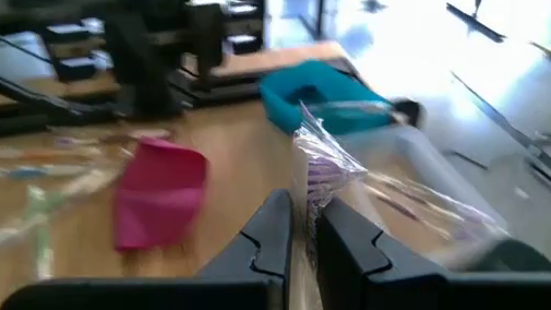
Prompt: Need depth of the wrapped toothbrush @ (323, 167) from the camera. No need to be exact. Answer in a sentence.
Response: I'd estimate 4 in.

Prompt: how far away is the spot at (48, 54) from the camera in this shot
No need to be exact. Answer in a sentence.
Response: Its depth is about 10 in.

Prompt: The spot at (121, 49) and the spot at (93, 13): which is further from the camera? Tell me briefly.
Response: Farther: the spot at (93, 13)

